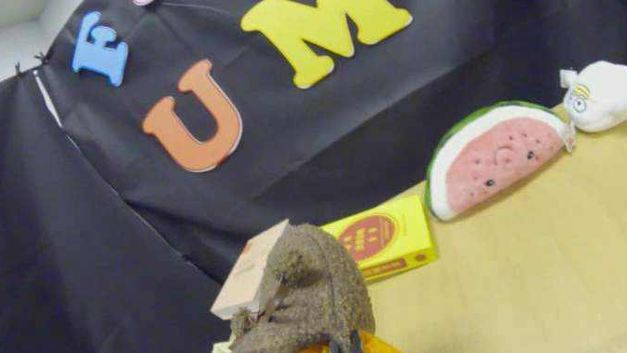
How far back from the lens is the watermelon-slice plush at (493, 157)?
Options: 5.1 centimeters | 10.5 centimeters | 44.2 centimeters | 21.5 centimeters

44.2 centimeters

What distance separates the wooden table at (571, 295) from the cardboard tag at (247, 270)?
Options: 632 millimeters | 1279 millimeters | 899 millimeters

632 millimeters

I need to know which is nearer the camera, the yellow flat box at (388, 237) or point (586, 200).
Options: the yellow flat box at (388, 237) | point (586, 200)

point (586, 200)

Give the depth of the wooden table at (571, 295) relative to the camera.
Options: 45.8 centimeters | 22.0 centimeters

22.0 centimeters

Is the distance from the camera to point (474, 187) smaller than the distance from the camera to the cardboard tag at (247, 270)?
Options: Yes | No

Yes

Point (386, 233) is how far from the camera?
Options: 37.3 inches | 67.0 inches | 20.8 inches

20.8 inches

